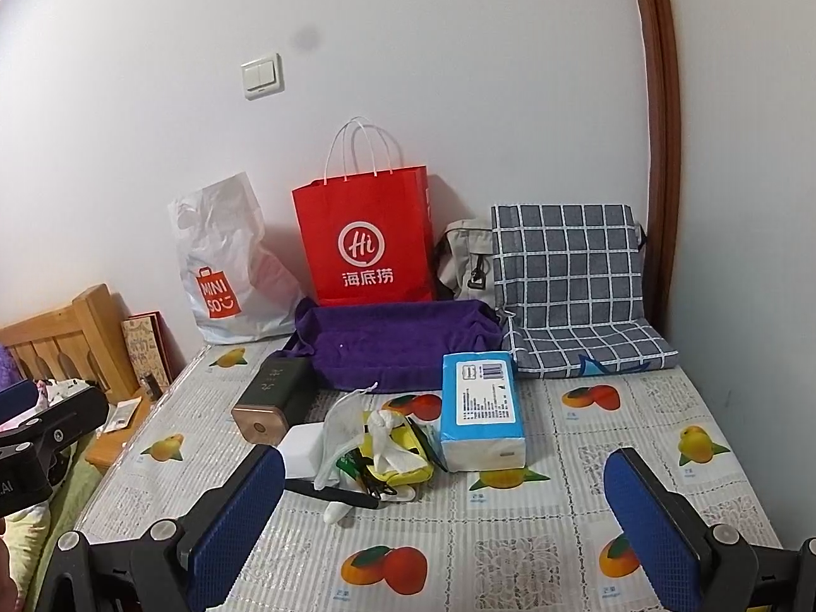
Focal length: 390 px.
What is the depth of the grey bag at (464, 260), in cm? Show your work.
Real size ≈ 14.4 cm
Opposite edges: (463, 219), (466, 298)
Apparent size = √((466 − 463)² + (298 − 219)²) = 79 px
Distance from the camera = focal length × real size / apparent size = 390 × 14.4 / 79 = 71.1 cm
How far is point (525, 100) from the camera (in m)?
0.639
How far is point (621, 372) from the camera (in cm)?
54.0
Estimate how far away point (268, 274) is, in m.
0.659
